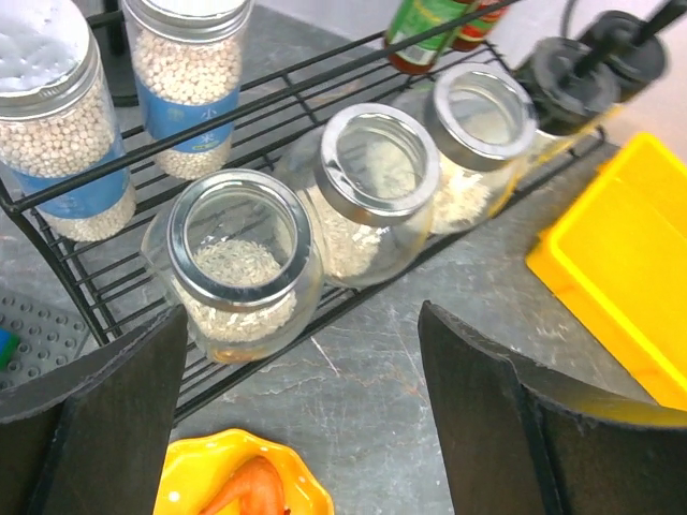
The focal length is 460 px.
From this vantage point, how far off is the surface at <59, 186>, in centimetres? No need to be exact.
19
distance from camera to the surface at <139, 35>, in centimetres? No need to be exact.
21
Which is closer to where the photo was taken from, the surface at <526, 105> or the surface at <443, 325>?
surface at <443, 325>
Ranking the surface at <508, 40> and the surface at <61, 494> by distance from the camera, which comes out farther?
surface at <508, 40>
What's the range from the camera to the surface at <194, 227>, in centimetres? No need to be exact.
21
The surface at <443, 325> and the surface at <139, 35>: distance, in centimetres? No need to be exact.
19
